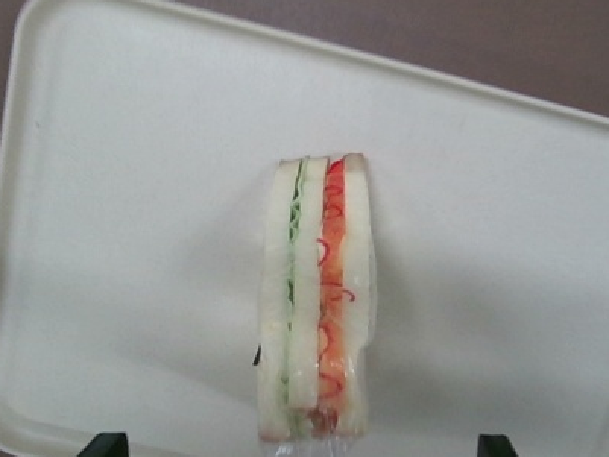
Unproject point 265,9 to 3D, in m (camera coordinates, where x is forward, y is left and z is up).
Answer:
(0.309, 0.020, 0.112)

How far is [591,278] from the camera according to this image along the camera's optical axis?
1.023ft

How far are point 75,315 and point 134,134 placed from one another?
0.108m

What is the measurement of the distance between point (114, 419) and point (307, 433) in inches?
6.50

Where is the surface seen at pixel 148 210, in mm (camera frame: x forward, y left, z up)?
(328, 84, 10)

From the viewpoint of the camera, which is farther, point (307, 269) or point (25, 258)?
point (25, 258)

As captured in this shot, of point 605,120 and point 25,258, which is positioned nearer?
point 605,120

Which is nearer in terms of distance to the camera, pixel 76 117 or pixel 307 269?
pixel 307 269

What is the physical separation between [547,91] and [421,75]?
0.067 meters

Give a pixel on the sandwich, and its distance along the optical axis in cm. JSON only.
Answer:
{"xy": [319, 299], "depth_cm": 25.5}

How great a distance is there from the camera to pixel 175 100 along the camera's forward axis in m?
0.318

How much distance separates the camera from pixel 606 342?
12.45 inches

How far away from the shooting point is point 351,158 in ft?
1.016

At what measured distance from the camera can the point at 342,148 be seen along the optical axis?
31.4 centimetres

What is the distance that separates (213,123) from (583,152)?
19.7 cm

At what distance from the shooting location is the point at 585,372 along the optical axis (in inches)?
12.59

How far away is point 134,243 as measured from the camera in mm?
332

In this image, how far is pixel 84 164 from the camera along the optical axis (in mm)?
328

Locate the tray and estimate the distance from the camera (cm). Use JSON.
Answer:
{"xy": [137, 185], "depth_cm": 32.7}
